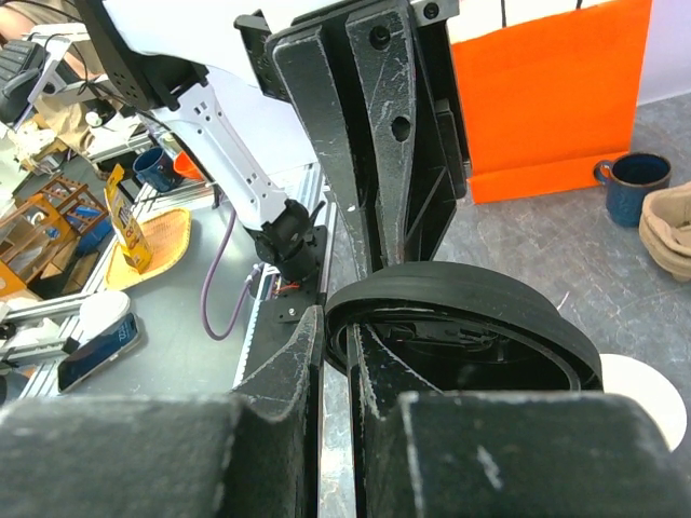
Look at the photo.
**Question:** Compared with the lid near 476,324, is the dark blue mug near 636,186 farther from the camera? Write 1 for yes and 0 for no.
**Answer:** 1

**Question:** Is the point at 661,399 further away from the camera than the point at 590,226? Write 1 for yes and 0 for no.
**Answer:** 0

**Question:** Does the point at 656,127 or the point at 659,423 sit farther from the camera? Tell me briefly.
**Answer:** The point at 656,127 is the more distant one.

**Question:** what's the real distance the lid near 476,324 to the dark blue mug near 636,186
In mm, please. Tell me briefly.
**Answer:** That's roughly 508 mm.

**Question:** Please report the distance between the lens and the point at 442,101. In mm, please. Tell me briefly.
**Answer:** Maybe 191 mm.

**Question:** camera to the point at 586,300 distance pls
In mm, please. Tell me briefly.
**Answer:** I'd say 510 mm.

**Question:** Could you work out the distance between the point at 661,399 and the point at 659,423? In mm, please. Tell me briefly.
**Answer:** Estimated: 19 mm.

